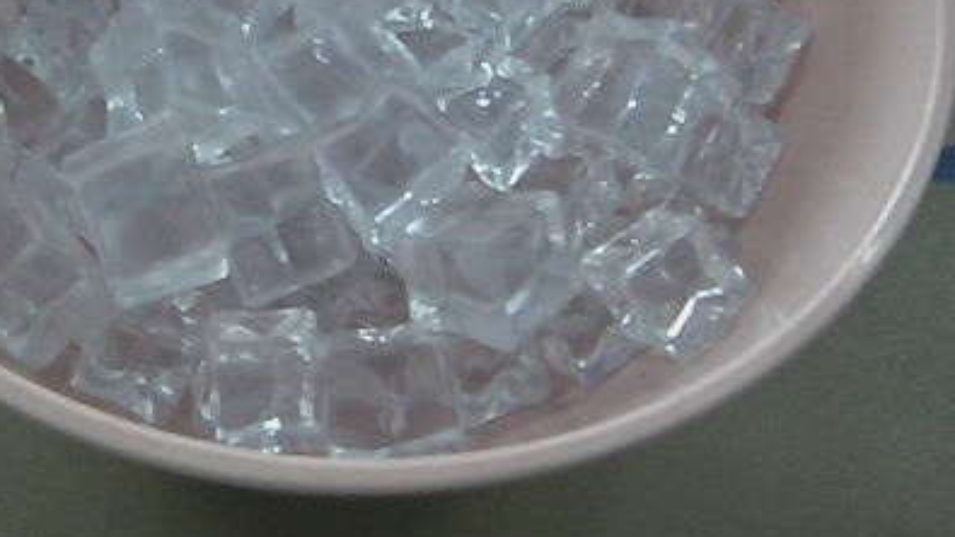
With the gripper opened to 60 millimetres, will the ice at (489, 272) fit between the fingers? True or false? true
What depth does the camera see the ice at (489, 272) at? about 197 millimetres
